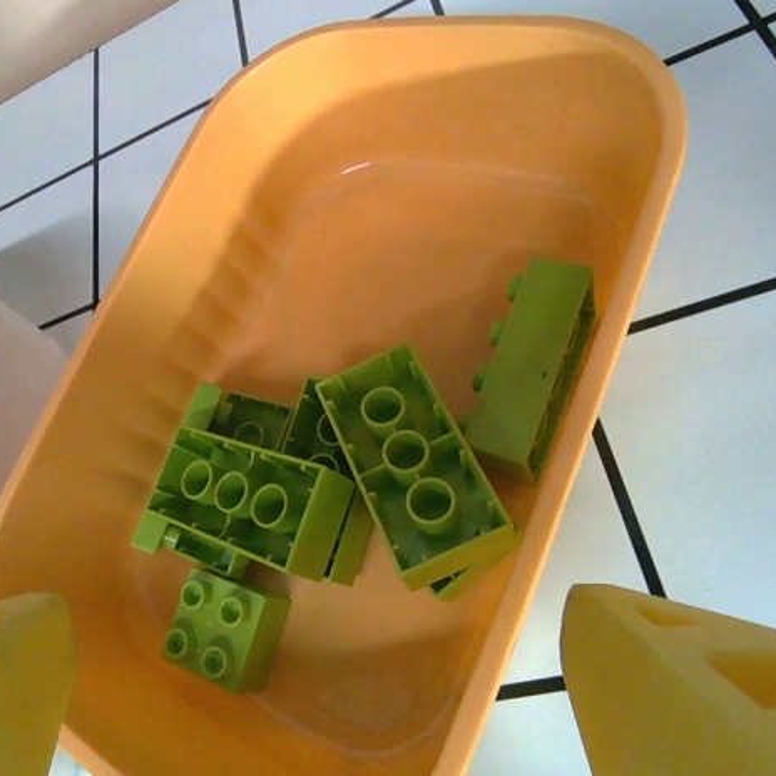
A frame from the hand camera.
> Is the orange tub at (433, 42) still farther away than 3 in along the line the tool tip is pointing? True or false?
True
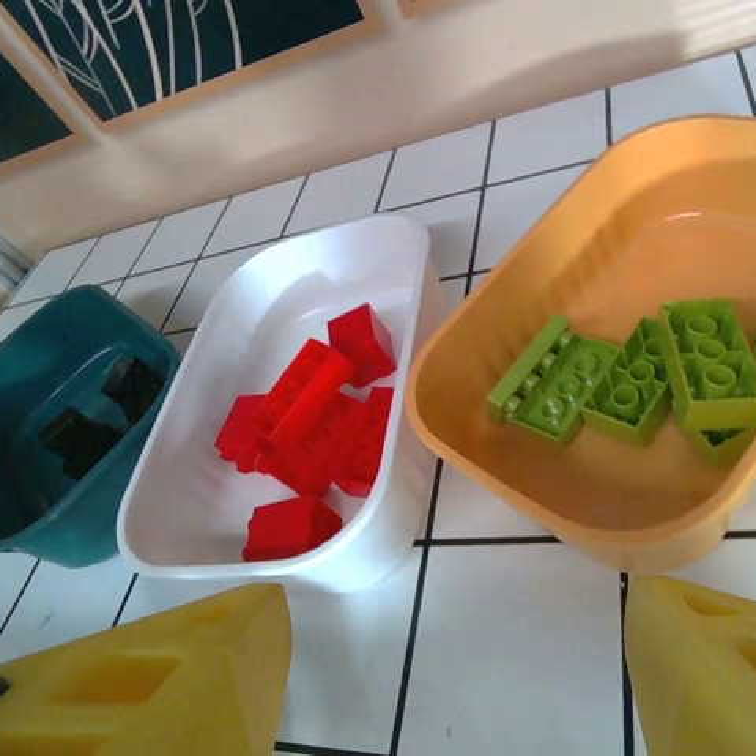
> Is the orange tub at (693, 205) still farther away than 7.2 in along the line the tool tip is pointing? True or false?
True
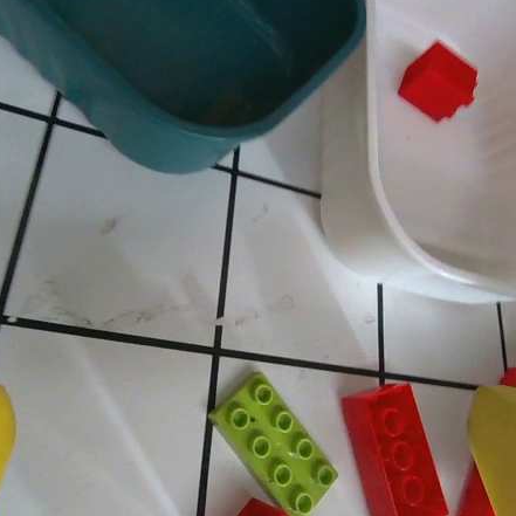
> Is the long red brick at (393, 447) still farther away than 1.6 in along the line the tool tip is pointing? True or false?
True
